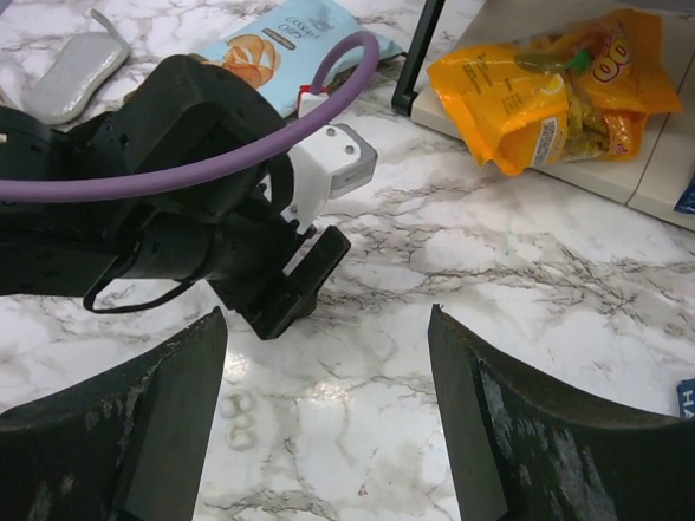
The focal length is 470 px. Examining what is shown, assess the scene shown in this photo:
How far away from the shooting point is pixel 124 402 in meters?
0.08

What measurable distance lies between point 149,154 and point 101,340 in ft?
1.00

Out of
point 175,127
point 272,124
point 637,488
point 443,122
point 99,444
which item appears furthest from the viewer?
point 443,122

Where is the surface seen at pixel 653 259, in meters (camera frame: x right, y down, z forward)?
(0.277, -0.001, 0.418)

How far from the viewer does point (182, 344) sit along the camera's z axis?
116 millimetres

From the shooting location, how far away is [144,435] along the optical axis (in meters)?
0.09

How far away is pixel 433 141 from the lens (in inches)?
19.66

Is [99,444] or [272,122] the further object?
[272,122]

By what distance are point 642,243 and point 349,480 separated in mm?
336

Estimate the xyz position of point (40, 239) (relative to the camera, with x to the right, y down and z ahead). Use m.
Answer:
(-0.126, -0.009, 0.188)

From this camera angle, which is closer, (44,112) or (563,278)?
(563,278)

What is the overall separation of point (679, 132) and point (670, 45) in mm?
121

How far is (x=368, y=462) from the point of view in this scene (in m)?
0.37

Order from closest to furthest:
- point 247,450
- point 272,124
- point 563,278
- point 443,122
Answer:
1. point 272,124
2. point 247,450
3. point 563,278
4. point 443,122

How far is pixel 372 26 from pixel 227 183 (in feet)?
1.49

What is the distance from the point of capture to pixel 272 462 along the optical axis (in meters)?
0.38

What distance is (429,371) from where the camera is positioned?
39.6cm

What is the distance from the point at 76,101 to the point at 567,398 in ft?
2.11

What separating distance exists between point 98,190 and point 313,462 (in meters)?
0.29

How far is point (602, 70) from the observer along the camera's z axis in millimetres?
406

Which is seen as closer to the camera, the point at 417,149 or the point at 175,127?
the point at 175,127

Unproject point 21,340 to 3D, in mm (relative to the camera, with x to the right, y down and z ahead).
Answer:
(-320, 79, 448)

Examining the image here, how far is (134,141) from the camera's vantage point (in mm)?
210
